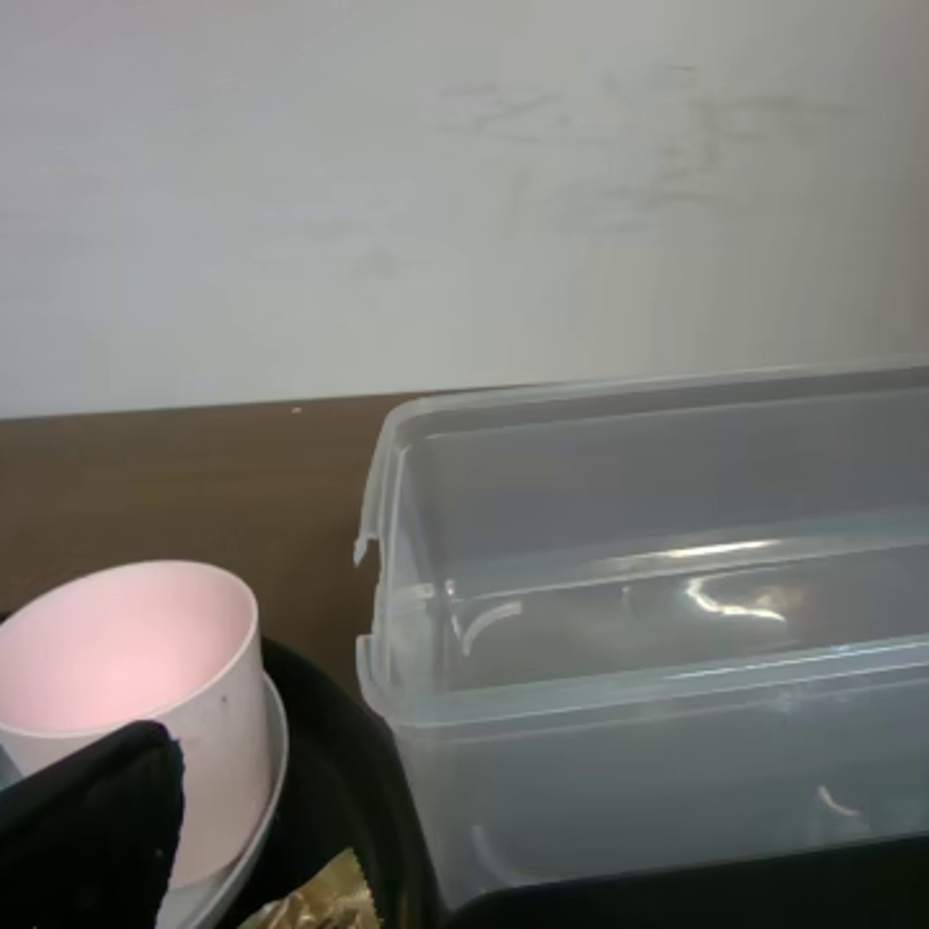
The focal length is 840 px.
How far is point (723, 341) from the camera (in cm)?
63.8
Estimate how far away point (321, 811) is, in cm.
29.2
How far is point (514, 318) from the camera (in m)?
0.614
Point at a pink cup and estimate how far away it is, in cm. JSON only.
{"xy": [130, 646], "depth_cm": 27.6}
